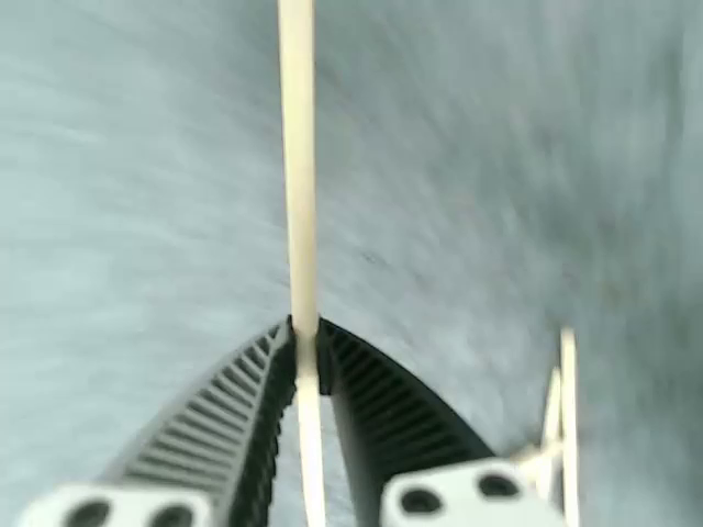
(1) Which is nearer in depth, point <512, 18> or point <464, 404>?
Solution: Point <512, 18>.
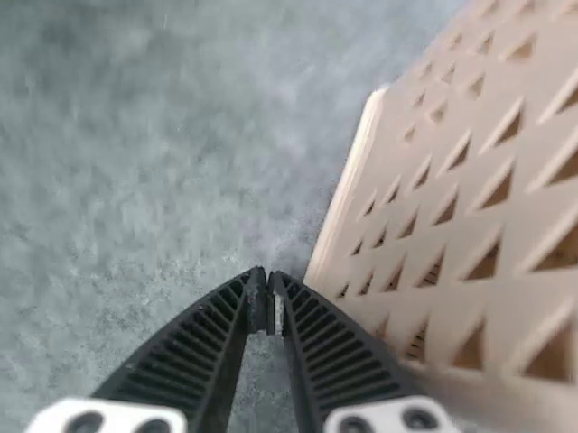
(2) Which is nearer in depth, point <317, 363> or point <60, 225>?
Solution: Point <317, 363>.
